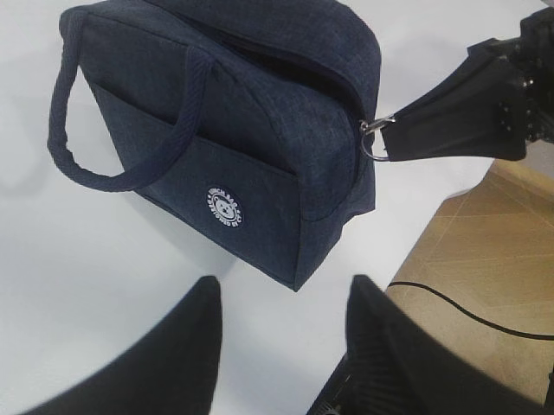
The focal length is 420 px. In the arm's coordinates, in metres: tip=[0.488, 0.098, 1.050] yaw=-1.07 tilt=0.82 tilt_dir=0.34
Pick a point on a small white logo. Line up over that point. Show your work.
Small white logo: pixel (225, 207)
Spot straight below the gripper: (223, 371)
Offset right in the picture: about -0.015 m
Offset up in the picture: about 0.094 m
Picture right, in the arm's axes = (cos(yaw), sin(yaw)) = (cos(-1.07), sin(-1.07)) = (0.480, -0.877)
Picture up, in the arm's axes = (-sin(yaw), cos(yaw)) = (0.877, 0.480)
Move = offset right * picture right + offset up * picture up = -0.015 * (0.480, -0.877) + 0.094 * (0.877, 0.480) = (0.075, 0.058) m
Target = tip + move = (0.488, 0.098) + (0.075, 0.058) = (0.563, 0.156) m
Length of the move = sqrt(0.075^2 + 0.058^2) = 0.095 m
Already lined up (within 0.02 m)? 0.095 >= 0.02, so no
